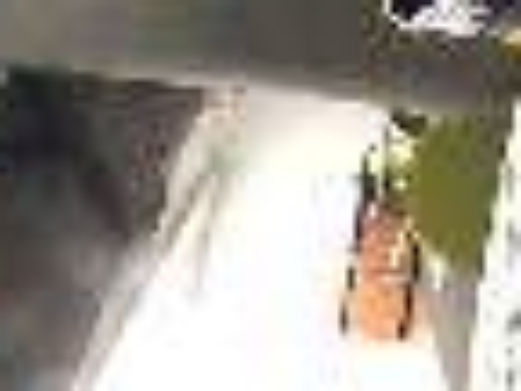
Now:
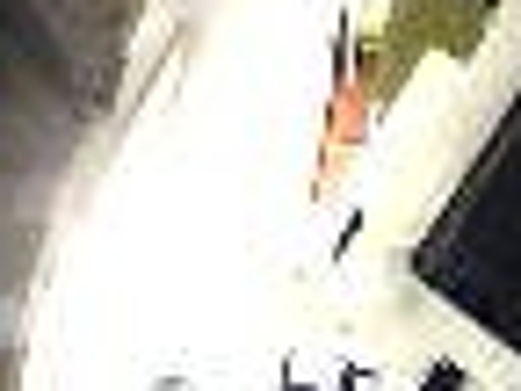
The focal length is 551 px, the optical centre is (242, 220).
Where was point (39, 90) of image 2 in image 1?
[92, 210]
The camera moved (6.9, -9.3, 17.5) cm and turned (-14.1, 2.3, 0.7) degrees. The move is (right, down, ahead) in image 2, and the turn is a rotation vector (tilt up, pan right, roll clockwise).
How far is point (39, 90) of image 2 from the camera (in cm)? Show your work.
Same point in image 1: (92, 210)
Lens distortion: too large to triangulate
Depth by eye ≈ 260.8 cm
